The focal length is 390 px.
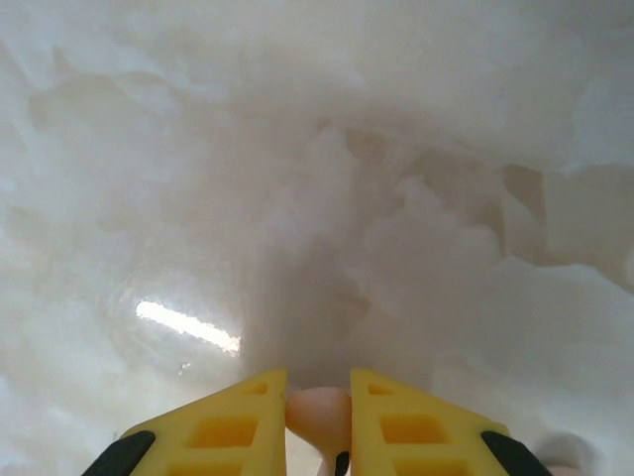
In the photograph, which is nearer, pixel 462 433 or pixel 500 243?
pixel 462 433

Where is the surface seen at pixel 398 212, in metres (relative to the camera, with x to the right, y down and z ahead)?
(0.019, -0.007, 0.091)

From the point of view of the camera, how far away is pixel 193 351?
101 mm

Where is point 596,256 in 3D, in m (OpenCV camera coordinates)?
(0.065, 0.003, 0.089)

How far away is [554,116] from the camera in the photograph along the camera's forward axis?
84 millimetres

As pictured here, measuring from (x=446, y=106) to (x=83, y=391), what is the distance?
11.8 cm

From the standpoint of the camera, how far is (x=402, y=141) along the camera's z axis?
88mm

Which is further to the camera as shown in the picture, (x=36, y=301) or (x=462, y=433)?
(x=36, y=301)

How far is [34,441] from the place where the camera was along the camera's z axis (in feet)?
0.360

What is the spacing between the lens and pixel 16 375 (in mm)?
106

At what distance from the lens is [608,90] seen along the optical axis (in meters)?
0.083

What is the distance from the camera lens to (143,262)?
0.319ft

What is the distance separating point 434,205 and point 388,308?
0.027 metres

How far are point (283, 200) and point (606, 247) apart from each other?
7.6 centimetres

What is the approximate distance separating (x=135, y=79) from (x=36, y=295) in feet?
0.201

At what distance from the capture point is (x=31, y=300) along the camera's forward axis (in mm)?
101
